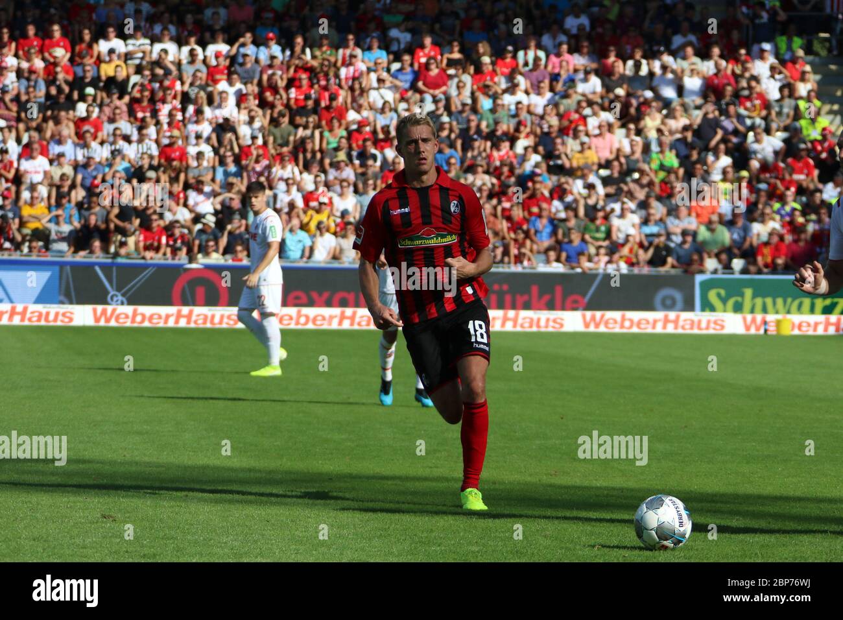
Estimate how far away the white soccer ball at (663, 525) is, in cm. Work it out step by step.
Opposite edges: (634, 521), (692, 521)
Real span ≈ 31.2 cm
Span in the image = 692 − 634 = 58 px
Focal length ≈ 1260 px
Distance = focal length × real span / span in the image = 1260 × 31.2 / 58 = 677.8 cm
